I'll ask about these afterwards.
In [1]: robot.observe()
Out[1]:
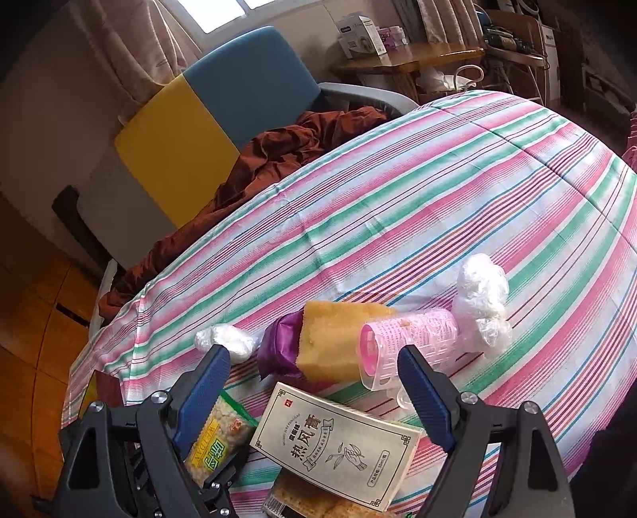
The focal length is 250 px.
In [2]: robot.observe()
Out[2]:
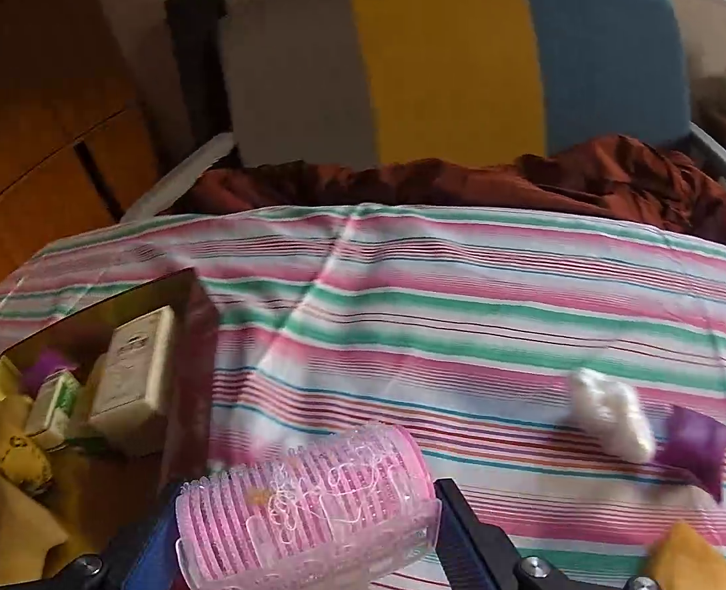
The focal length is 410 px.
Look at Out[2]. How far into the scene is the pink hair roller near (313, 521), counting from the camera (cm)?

The pink hair roller near (313, 521) lies at roughly 8.3 cm from the camera.

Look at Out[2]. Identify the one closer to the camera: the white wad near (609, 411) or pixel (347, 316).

Weighing the white wad near (609, 411) against pixel (347, 316) for camera distance, the nearer is the white wad near (609, 411).

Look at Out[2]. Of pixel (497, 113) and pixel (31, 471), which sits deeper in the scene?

From the camera's viewpoint, the farther of pixel (497, 113) and pixel (31, 471) is pixel (497, 113).

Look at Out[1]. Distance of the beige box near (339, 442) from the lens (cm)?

The distance between the camera and the beige box near (339, 442) comes out to 11.3 cm.

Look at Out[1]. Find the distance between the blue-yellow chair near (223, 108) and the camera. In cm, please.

The z-distance from the camera to the blue-yellow chair near (223, 108) is 65.0 cm.

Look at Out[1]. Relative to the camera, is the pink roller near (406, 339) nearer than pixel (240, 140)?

yes

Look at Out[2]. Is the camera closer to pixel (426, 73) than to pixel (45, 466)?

no

